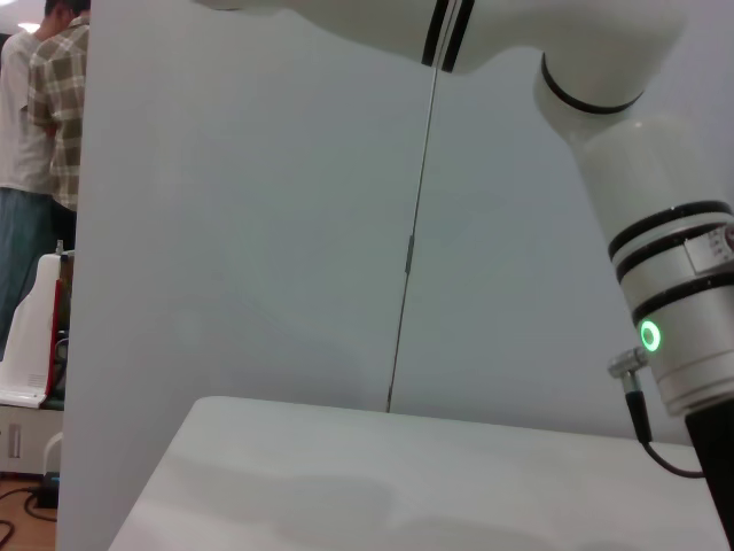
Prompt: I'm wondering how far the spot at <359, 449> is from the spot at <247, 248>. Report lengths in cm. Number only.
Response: 26.5

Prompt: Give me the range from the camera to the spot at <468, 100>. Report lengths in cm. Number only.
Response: 76.3

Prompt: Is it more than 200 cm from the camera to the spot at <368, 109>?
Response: No

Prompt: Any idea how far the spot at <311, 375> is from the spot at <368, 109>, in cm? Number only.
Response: 31.4

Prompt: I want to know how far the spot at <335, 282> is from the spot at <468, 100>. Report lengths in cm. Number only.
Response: 25.2

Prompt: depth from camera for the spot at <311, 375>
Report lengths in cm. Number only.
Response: 82.1

